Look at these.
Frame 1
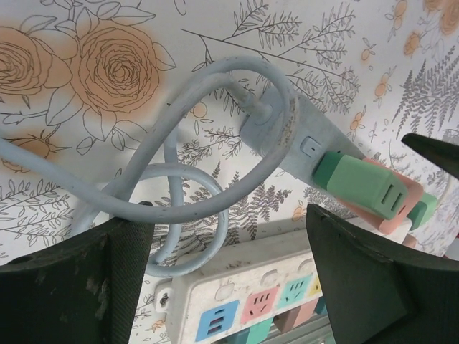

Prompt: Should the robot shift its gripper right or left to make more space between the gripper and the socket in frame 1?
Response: Left

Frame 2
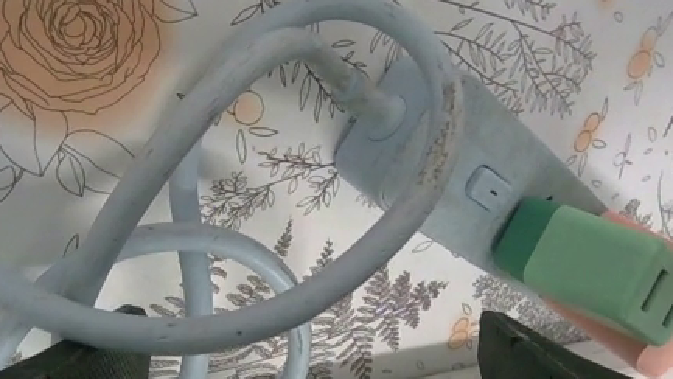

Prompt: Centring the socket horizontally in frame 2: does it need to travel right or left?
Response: Left

